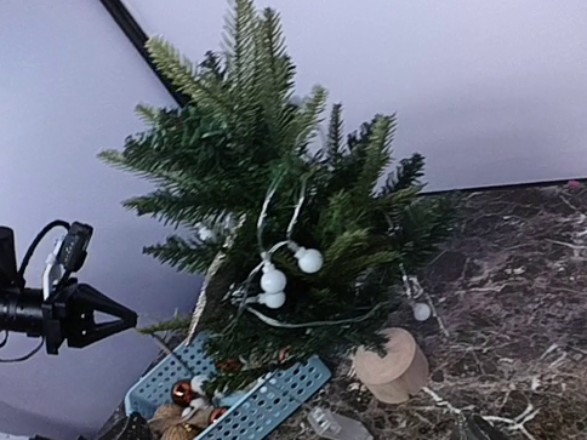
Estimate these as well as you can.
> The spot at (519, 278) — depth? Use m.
approximately 0.463 m
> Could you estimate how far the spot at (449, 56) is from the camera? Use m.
approximately 0.545 m
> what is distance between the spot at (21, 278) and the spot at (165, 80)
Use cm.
approximately 62.0 cm
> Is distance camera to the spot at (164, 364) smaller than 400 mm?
nope
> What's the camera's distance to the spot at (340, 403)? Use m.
approximately 0.480 m
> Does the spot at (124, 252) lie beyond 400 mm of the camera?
yep
